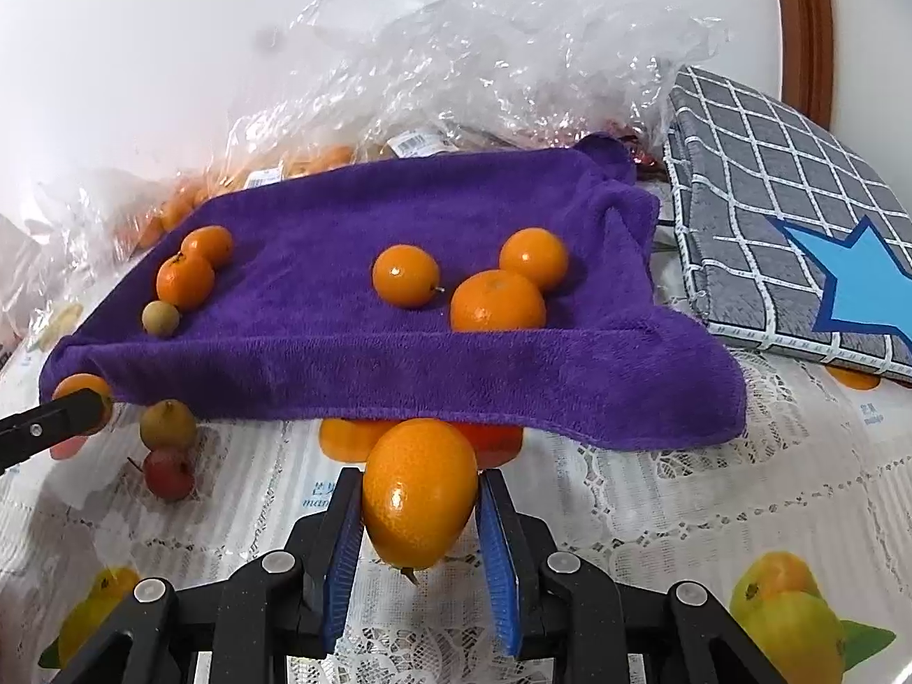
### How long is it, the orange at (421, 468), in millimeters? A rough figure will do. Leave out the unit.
41

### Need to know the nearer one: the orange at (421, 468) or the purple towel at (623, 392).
orange

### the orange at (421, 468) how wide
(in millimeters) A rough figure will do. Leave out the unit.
29

